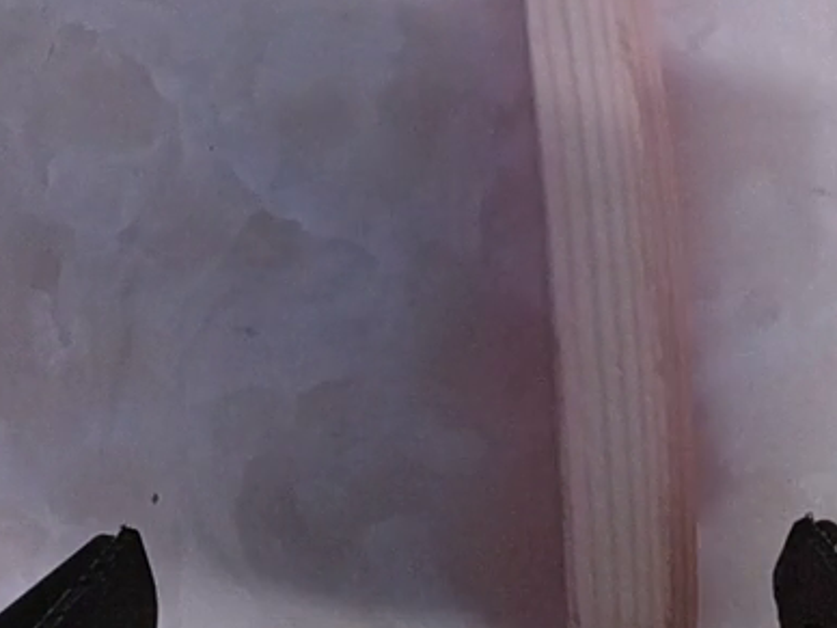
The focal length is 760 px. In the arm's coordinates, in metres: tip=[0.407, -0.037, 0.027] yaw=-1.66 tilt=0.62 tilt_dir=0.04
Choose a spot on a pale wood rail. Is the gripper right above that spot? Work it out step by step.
Pale wood rail: pixel (613, 333)
Spot straight below the gripper: (473, 542)
Offset right in the picture: about 0.022 m
Offset up in the picture: about 0.033 m
Picture right, in the arm's axes = (cos(yaw), sin(yaw)) = (cos(-1.66), sin(-1.66)) = (-0.089, -0.996)
Picture up, in the arm's axes = (-sin(yaw), cos(yaw)) = (0.996, -0.089)
Move = offset right * picture right + offset up * picture up = 0.022 * (-0.089, -0.996) + 0.033 * (0.996, -0.089) = (0.031, -0.025) m
Target = tip + move = (0.407, -0.037) + (0.031, -0.025) = (0.438, -0.062) m
Distance to move = sqrt(0.031^2 + (-0.025)^2) = 0.040 m
Lined up (within 0.02 m)? 0.040 >= 0.02, so no
